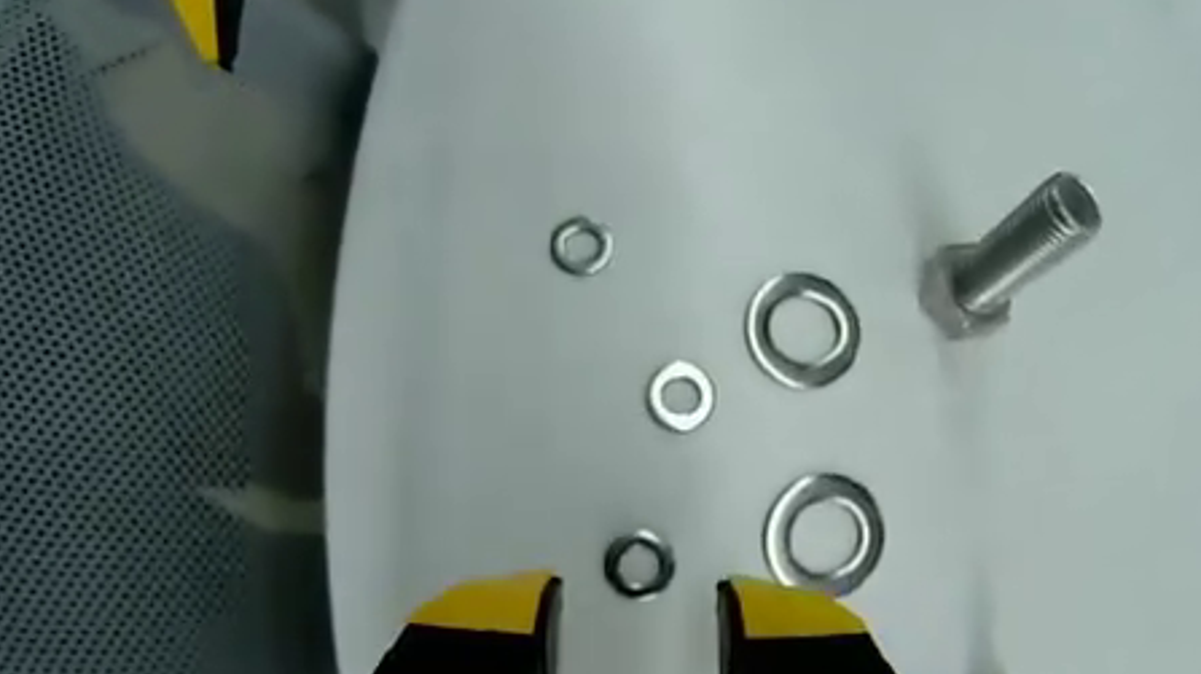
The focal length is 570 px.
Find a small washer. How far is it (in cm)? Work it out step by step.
Pixel: (681, 422)
Edges: (657, 373), (705, 421)
Apparent span = √((705 - 657)² + (421 - 373)²) = 68 px
True span ≈ 1.9 cm
Distance = focal length · true span / apparent span = 570 · 1.9 / 68 = 15.9 cm
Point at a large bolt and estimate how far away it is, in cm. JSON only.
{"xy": [973, 280], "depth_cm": 14.5}
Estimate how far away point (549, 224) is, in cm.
18.0
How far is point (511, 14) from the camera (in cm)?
21.3
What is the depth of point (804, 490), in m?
0.150
